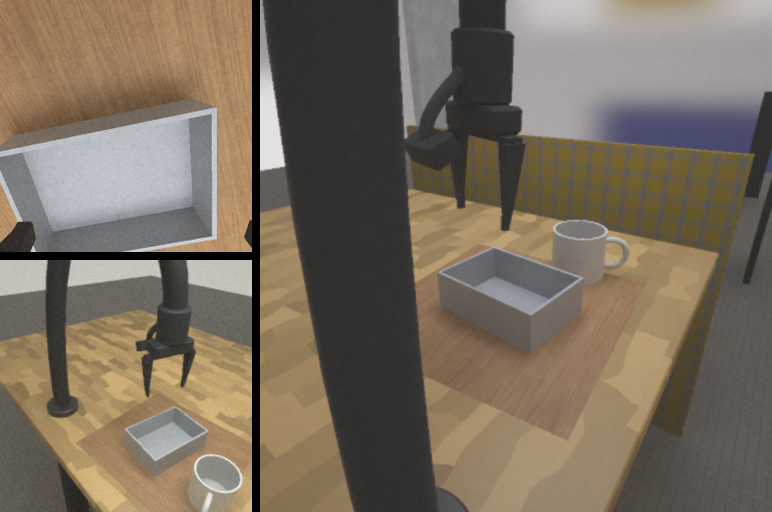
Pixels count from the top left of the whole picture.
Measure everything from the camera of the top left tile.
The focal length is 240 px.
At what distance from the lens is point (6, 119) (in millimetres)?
214

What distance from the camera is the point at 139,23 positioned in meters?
0.212

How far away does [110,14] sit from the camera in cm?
20.9

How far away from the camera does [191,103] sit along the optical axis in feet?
0.663

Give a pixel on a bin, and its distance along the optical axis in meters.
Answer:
(115, 182), 0.231 meters

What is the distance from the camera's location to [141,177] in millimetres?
233
